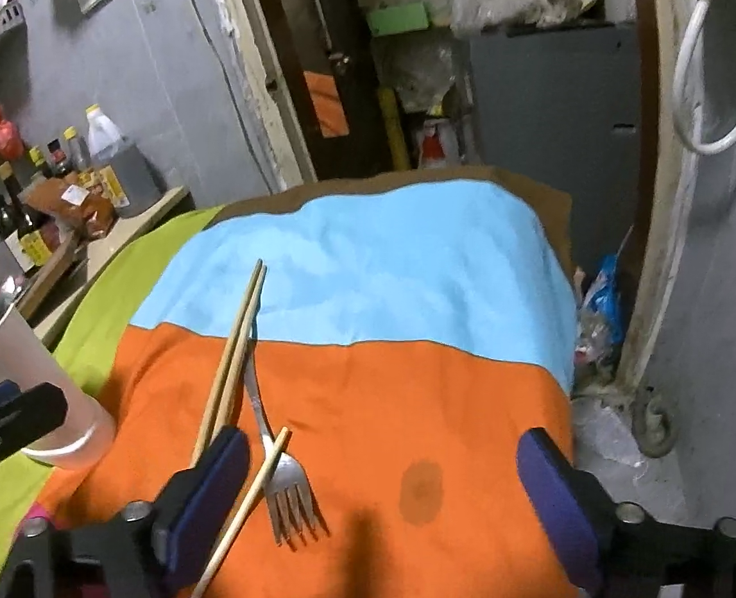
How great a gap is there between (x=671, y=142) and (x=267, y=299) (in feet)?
2.260

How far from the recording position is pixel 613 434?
0.821 meters

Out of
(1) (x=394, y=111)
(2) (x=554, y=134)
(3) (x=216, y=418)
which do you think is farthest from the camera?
(1) (x=394, y=111)

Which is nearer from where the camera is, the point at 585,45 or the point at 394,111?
the point at 585,45

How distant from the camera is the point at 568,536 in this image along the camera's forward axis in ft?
0.219

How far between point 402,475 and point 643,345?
894mm

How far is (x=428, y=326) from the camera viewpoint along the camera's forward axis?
0.754ft

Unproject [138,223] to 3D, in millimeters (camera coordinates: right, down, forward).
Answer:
(-424, -145, 633)

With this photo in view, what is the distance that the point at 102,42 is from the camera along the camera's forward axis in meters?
0.521

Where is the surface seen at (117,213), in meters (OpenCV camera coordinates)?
(-0.530, -0.188, 0.702)

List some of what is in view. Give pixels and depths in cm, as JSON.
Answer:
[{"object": "fork", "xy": [282, 461], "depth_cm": 19.7}]

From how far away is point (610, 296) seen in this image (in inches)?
35.55

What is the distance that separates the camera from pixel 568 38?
69.2cm

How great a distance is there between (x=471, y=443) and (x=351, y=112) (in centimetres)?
133.6

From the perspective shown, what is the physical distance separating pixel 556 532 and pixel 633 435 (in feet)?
3.289

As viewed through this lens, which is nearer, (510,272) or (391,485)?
(391,485)

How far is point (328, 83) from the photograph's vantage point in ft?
4.112

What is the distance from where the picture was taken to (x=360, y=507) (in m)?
0.164
